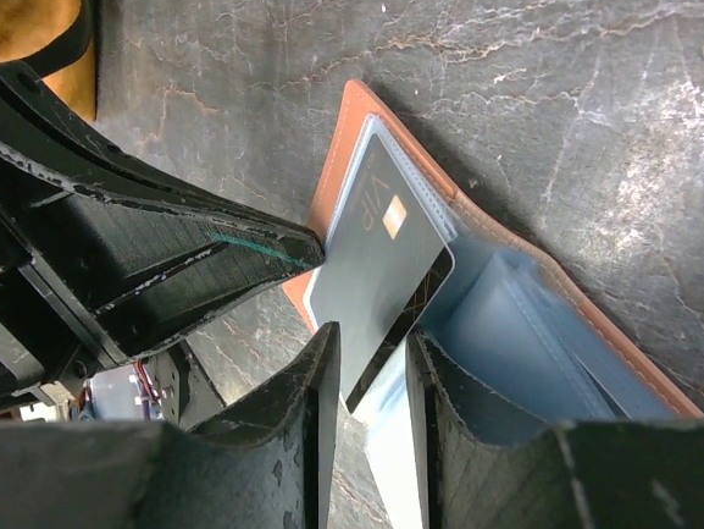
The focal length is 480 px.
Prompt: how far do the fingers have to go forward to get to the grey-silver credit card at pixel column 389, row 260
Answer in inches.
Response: 0.6 inches

